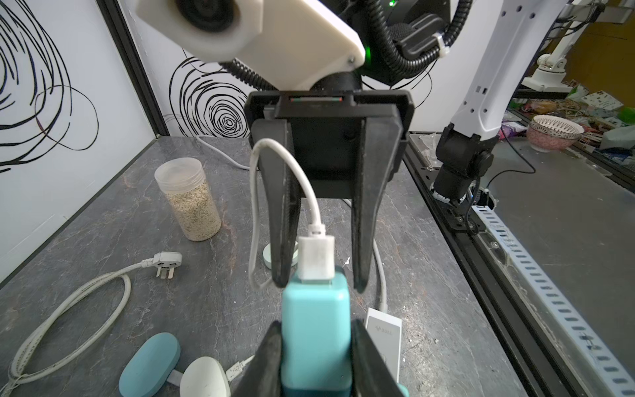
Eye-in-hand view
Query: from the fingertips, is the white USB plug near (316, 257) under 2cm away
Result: No
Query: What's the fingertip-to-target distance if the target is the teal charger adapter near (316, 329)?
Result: 1.8cm
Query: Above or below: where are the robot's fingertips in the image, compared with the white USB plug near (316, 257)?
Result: Below
